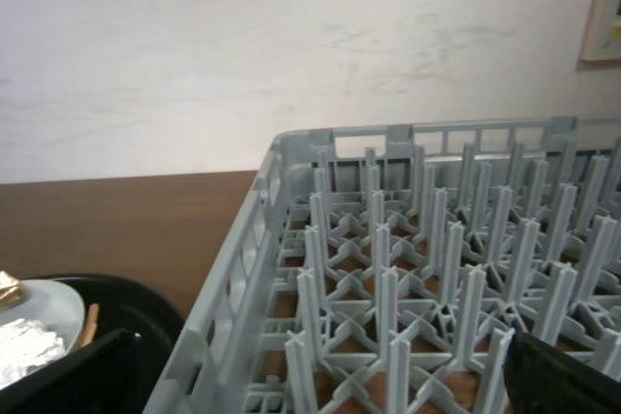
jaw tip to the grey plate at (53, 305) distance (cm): 36.8
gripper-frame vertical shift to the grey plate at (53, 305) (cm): down 15.8
